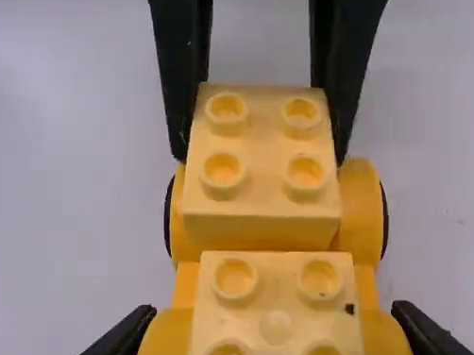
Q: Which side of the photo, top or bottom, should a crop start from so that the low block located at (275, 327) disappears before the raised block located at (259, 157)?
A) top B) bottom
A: B
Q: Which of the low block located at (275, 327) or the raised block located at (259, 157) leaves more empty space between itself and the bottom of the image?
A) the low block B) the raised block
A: B
